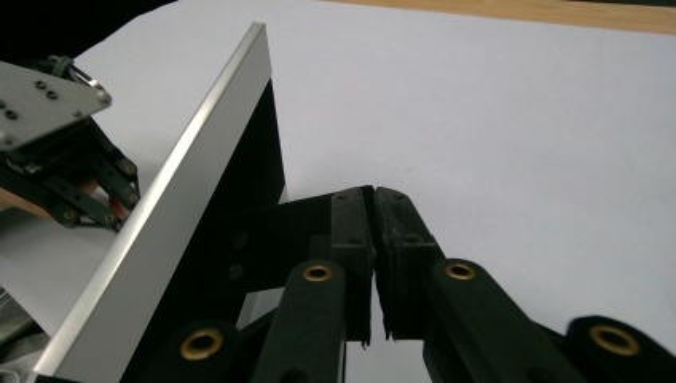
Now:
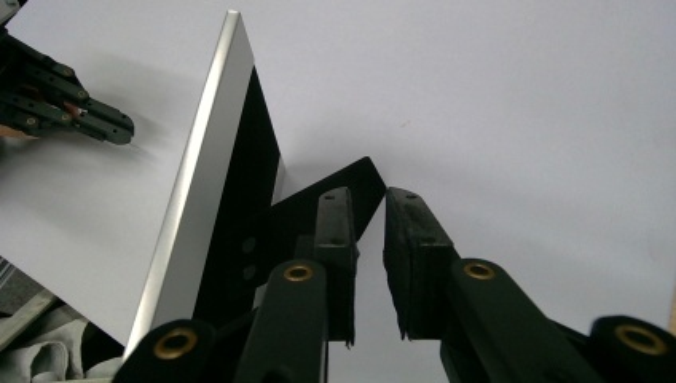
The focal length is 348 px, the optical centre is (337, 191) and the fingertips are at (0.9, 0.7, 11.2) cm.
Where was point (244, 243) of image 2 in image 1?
[235, 238]
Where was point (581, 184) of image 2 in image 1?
[586, 232]
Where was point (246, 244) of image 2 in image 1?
[236, 240]
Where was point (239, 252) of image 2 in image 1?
[230, 248]
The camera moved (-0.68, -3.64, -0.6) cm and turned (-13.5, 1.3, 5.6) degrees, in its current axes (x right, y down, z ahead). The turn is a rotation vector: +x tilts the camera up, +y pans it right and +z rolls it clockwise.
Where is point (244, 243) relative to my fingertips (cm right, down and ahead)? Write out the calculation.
Same point in image 1: (235, 238)
Lens distortion: small
Without the rotation = (235, 238) rotated by (13.5, -1.3, -5.6) degrees = (228, 166)
Disparity in y = 166 − 243 = -77 px
Pixels from centre = 166 − 191 = -25 px
Depth = (focal length × move down − pixels from centre × move ahead) ÷ disparity = (348 × (-3.64) − (-25) × (-0.6)) ÷ (-77) = (-1266.72 − 15) ÷ (-77) = -1281.72 ÷ (-77) = 16.6 cm
Right of the camera = (x − centre x) × depth ÷ focal length = (244 − 337) × 16.6 ÷ 348 = -4.4 cm
Down from the camera = (y − centre y) × depth ÷ focal length = (243 − 191) × 16.6 ÷ 348 = 2.5 cm
From the fingertips = (right, down, depth) − fingertips = (-4.4, 2.5, 16.6) − (0.9, 0.7, 11.2) = (-5.3, 1.8, 5.4) cm
Would the fingertips close on that exact spot? no
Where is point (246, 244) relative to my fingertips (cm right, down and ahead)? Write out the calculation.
Same point in image 1: (236, 240)
Lens distortion: small
Without the rotation = (236, 240) rotated by (13.5, -1.3, -5.6) degrees = (230, 168)
Disparity in y = 168 − 244 = -76 px
Pixels from centre = 168 − 191 = -23 px
Depth = (focal length × move down − pixels from centre × move ahead) ÷ disparity = (348 × (-3.64) − (-23) × (-0.6)) ÷ (-76) = (-1266.72 − 13.8) ÷ (-76) = -1280.52 ÷ (-76) = 16.8 cm
Right of the camera = (x − centre x) × depth ÷ focal length = (246 − 337) × 16.8 ÷ 348 = -4.4 cm
Down from the camera = (y − centre y) × depth ÷ focal length = (244 − 191) × 16.8 ÷ 348 = 2.6 cm
From the fingertips = (right, down, depth) − fingertips = (-4.4, 2.6, 16.8) − (0.9, 0.7, 11.2) = (-5.3, 1.9, 5.6) cm
Would the fingertips close on that exact spot? no
